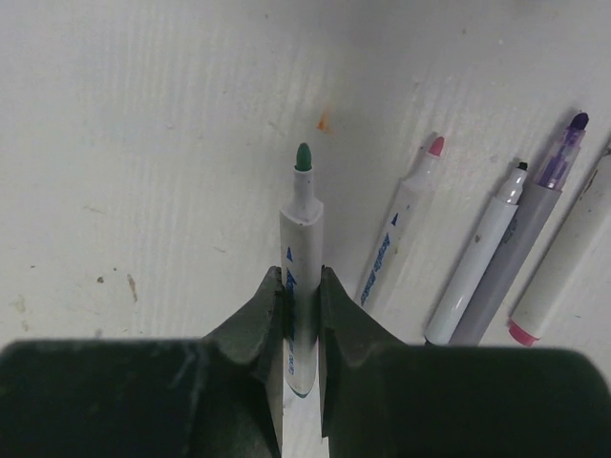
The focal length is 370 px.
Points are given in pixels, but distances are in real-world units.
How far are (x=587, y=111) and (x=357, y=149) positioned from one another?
0.256ft

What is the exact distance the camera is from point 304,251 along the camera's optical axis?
0.11 metres

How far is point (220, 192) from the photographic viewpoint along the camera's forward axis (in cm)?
15.2

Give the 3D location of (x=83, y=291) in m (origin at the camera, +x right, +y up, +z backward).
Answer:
(-0.110, -0.030, -0.182)

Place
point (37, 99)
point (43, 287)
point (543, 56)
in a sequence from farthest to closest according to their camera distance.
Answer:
point (43, 287)
point (37, 99)
point (543, 56)

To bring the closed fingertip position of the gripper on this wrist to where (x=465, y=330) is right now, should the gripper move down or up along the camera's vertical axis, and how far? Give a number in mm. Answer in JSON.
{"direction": "down", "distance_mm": 24}

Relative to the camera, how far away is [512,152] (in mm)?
132

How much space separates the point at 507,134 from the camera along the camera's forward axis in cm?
13.0

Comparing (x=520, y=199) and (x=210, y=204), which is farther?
(x=210, y=204)

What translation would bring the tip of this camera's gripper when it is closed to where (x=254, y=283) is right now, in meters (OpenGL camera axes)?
(-0.022, -0.006, -0.018)

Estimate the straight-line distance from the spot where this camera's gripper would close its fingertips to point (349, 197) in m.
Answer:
0.04

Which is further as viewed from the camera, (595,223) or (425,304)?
(425,304)

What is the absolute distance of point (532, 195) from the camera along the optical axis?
0.428 feet

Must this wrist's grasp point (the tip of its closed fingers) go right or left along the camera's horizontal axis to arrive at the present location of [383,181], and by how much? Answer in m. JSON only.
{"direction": "right", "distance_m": 0.031}

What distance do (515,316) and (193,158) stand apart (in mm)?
146

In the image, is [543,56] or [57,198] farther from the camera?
[57,198]

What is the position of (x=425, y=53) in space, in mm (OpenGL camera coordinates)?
(40, 60, -124)

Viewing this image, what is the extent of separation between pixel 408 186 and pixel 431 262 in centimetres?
3.6

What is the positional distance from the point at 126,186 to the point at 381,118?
108mm

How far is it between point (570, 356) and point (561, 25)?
126 mm

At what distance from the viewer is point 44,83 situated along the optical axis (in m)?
0.14

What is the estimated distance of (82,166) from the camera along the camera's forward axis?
0.511ft

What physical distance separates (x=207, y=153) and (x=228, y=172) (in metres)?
0.01

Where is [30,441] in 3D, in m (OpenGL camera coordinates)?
(-0.022, -0.017, -0.029)

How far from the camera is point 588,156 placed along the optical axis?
0.421 ft

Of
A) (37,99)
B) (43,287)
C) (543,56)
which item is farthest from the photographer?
(43,287)

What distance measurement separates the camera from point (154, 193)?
0.16 metres
